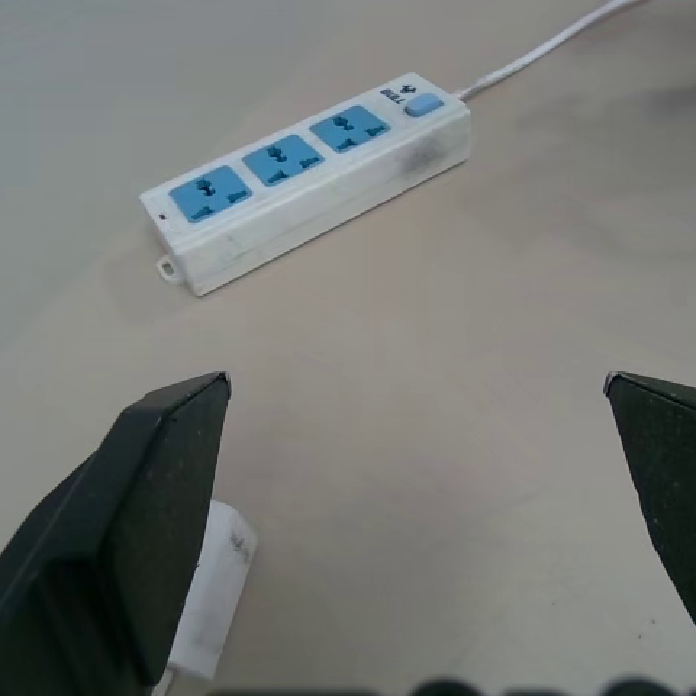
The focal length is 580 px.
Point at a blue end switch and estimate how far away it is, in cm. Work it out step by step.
Pixel: (219, 189)
Edge pixels: (180, 208), (241, 178)
Span in the image = sqrt((241 - 180)^2 + (208 - 178)^2) = 68 px
Real span ≈ 3.2 cm
Depth = focal length * real span / span in the image = 580 * 3.2 / 68 = 27.3 cm
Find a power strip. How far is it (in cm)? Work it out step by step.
Pixel: (238, 210)
Edge pixels: (164, 248), (466, 106)
Span in the image = sqrt((466 - 164)^2 + (248 - 106)^2) = 334 px
Real span ≈ 16.4 cm
Depth = focal length * real span / span in the image = 580 * 16.4 / 334 = 28.5 cm
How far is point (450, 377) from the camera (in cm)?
22.2
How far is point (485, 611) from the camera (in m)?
0.17
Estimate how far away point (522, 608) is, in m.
0.17
